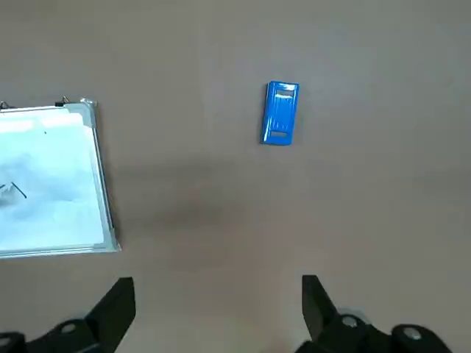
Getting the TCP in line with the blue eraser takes 0.09 metres to the right and 0.16 metres up.
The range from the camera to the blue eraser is 0.50 metres.
